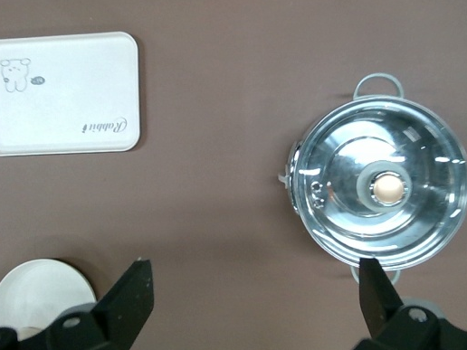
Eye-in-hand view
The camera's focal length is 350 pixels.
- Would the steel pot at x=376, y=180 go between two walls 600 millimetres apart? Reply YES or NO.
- YES
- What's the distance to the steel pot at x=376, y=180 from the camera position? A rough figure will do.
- 0.43 metres
